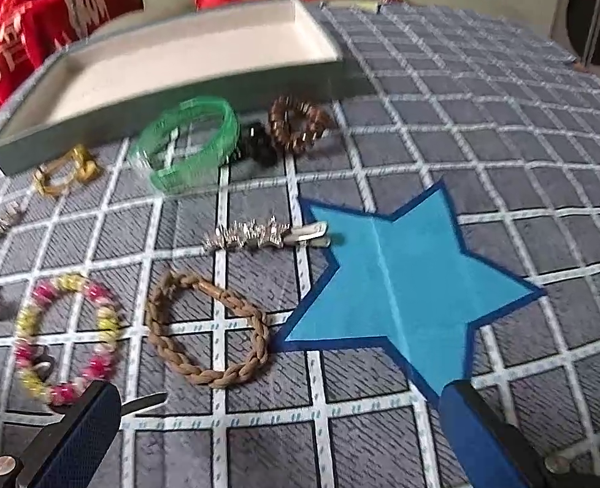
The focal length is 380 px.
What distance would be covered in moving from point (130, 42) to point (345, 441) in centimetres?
45.3

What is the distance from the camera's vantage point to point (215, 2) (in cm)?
75.0

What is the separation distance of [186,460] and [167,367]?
0.042m

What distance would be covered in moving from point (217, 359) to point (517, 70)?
1.291ft

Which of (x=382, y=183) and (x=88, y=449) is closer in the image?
(x=88, y=449)

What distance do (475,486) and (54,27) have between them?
1075mm

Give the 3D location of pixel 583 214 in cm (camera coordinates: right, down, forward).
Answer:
(18.4, -2.4, 19.4)

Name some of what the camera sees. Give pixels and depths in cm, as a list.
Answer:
- checked tablecloth (411, 472): 11.7 cm
- bare tray (191, 60): 33.6 cm
- table (503, 152): 23.0 cm

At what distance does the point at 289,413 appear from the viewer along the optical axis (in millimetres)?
135

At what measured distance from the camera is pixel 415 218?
0.634 ft

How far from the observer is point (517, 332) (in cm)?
15.0

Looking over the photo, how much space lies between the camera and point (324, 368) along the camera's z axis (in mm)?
146

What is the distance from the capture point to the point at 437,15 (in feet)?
1.405

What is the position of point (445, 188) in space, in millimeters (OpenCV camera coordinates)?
(84, -33, 207)

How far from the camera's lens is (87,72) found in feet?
1.199

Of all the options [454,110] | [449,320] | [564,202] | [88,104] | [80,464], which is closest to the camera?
[80,464]

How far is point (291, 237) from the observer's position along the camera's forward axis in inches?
7.24

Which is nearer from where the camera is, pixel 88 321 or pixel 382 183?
pixel 88 321
